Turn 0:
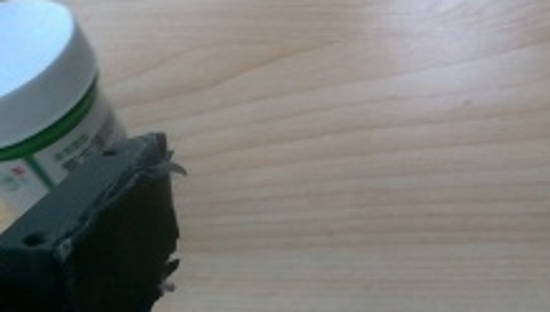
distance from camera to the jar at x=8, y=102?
118 mm
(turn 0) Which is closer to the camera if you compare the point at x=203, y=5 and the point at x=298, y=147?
The point at x=298, y=147
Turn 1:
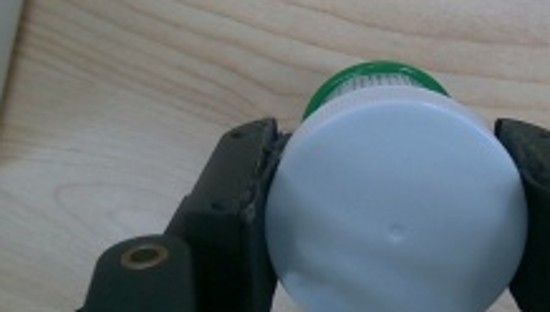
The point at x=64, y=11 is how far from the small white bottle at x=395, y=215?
150 mm
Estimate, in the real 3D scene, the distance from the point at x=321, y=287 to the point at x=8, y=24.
146 mm
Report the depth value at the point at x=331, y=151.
84 mm
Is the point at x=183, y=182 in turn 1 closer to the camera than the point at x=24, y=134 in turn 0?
No
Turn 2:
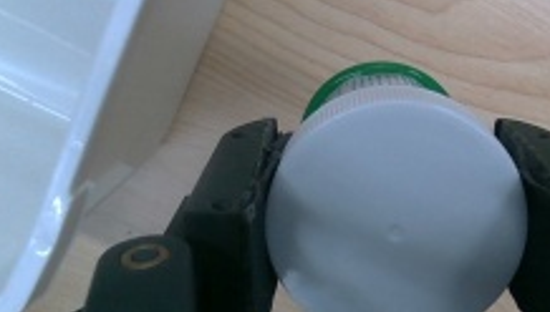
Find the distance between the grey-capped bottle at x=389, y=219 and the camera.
85 mm
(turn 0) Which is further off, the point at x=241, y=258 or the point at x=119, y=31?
The point at x=119, y=31
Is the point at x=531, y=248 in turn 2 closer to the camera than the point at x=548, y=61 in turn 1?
Yes
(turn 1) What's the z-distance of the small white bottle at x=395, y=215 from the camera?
84 mm
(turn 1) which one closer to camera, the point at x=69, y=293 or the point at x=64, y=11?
The point at x=64, y=11
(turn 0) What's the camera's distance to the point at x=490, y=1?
194 mm
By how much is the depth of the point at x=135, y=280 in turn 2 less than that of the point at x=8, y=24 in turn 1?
113 mm
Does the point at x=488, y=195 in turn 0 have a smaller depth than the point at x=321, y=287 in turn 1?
No
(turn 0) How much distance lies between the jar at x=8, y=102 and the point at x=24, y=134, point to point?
9 mm
